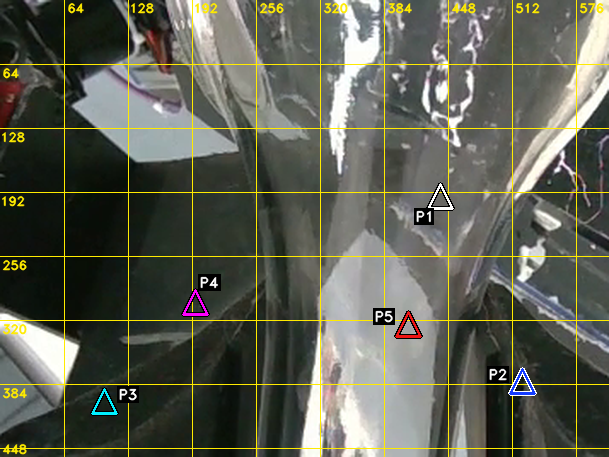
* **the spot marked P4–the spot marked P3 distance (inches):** 3
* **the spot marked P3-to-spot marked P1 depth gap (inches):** 1
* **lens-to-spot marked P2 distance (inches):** 3
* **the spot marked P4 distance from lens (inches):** 7
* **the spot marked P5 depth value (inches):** 5
